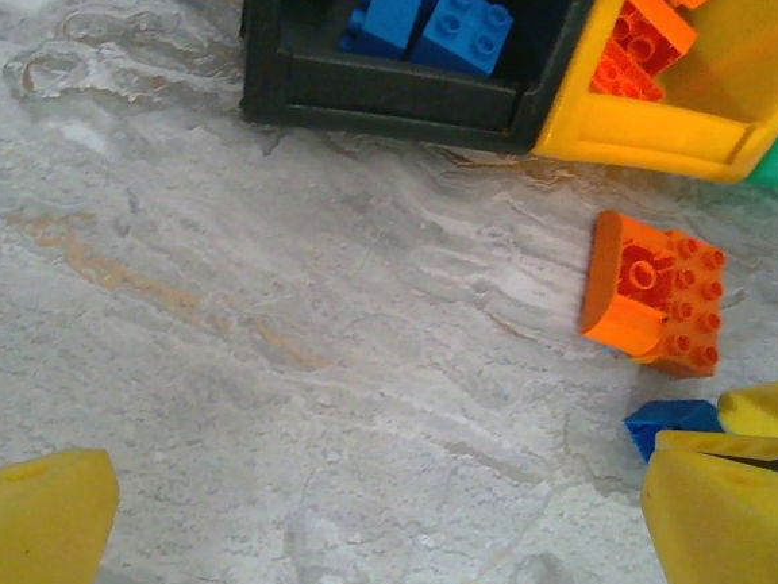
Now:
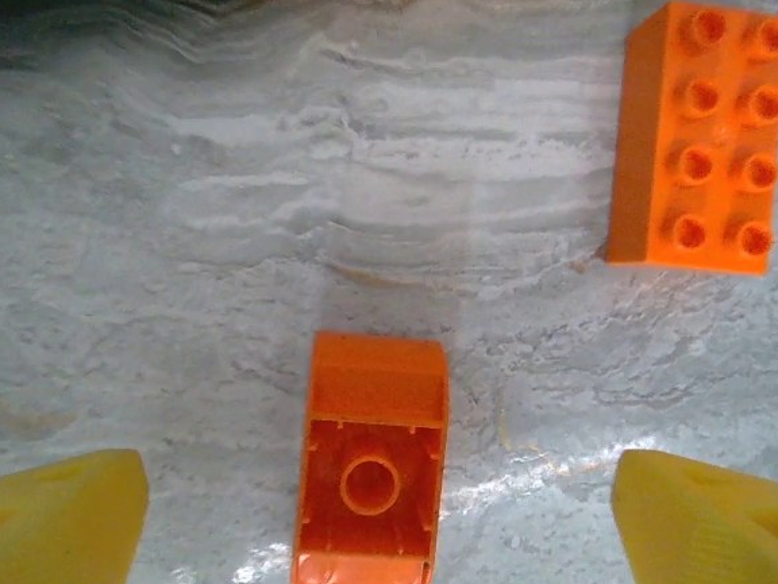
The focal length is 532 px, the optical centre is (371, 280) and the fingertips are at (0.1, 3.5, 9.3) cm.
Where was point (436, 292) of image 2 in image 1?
[542, 347]
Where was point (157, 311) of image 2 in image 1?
[393, 312]
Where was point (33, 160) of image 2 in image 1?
[345, 206]
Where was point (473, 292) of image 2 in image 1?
[561, 353]
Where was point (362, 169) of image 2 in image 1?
[515, 268]
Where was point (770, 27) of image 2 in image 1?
[716, 253]
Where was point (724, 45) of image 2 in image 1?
[696, 256]
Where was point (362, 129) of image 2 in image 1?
[518, 247]
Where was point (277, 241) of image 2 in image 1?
[466, 293]
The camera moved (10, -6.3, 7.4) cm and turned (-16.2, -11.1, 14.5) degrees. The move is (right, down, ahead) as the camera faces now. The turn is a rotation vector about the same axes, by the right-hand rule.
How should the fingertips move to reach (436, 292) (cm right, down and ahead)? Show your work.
In image 1: (542, 347)
Lens distortion: small
With the camera's turn undone = (542, 347) rotated by (16.2, 11.1, -14.5) degrees = (661, 132)
Shift in x = 661 - 436 = 225 px
Pixels from centre = 661 - 371 = 290 px
Depth = (focal length * move right - pixels from centre * move ahead) / shift = (532 * 10 - 290 * 7.4) / 225 = (5320 - 2146) / 225 = 3174 / 225 = 14.1 cm
Right of the camera = (x - centre x) * depth / focal length = (436 - 371) * 14.1 / 532 = 1.7 cm
Down from the camera = (y - centre y) * depth / focal length = (292 - 280) * 14.1 / 532 = 0.3 cm
Offset = (right, down, depth) - fingertips = (1.7, 0.3, 14.1) - (0.1, 3.5, 9.3) = (1.6, -3.2, 4.8) cm
Between the fingers? no
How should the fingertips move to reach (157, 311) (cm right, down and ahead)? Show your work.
In image 1: (393, 312)
Lens distortion: small
With the camera's turn undone = (393, 312) rotated by (16.2, 11.1, -14.5) degrees = (488, 139)
Shift in x = 488 - 157 = 331 px
Pixels from centre = 488 - 371 = 117 px
Depth = (focal length * move right - pixels from centre * move ahead) / shift = (532 * 10 - 117 * 7.4) / 331 = (5320 - 865.8) / 331 = 4454.2 / 331 = 13.5 cm
Right of the camera = (x - centre x) * depth / focal length = (157 - 371) * 13.5 / 532 = -5.4 cm
Down from the camera = (y - centre y) * depth / focal length = (311 - 280) * 13.5 / 532 = 0.8 cm
Offset = (right, down, depth) - fingertips = (-5.4, 0.8, 13.5) - (0.1, 3.5, 9.3) = (-5.5, -2.7, 4.2) cm
Between the fingers? no
